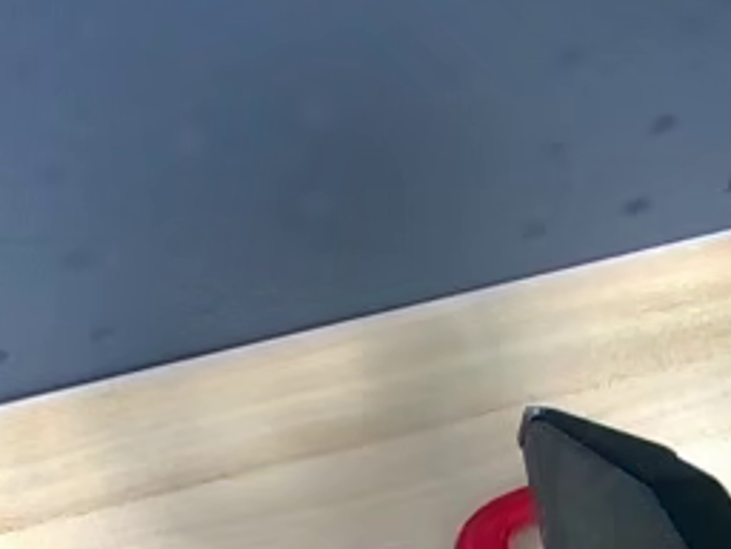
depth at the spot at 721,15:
8.9 in
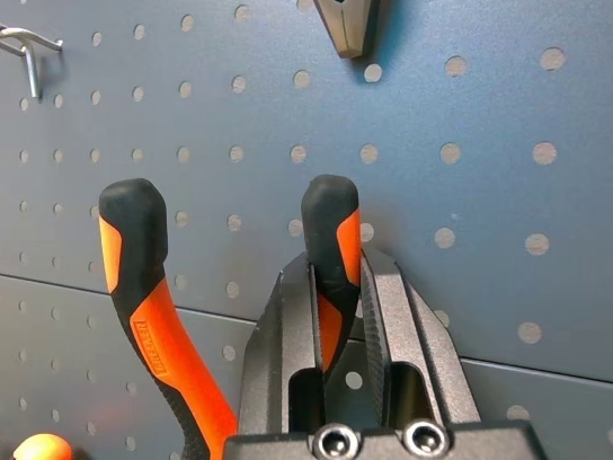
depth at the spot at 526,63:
4.6 in
